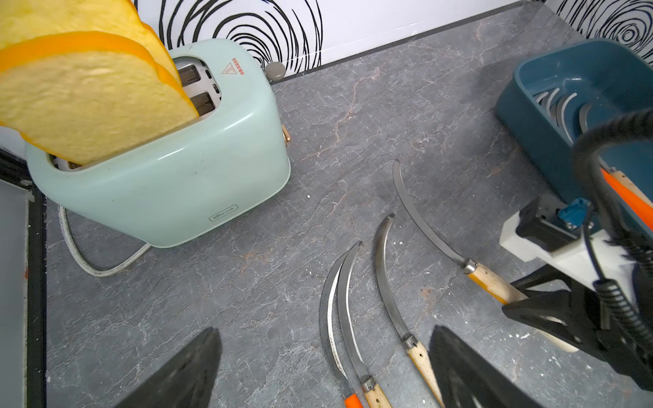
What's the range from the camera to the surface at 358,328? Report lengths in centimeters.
30.1 centimeters
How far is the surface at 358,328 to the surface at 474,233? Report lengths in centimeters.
22.1 centimeters
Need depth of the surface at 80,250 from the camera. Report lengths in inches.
12.9 inches
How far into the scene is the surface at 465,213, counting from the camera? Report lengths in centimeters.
36.2 centimeters
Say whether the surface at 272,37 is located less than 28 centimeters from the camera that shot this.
no
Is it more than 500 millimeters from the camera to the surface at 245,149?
no
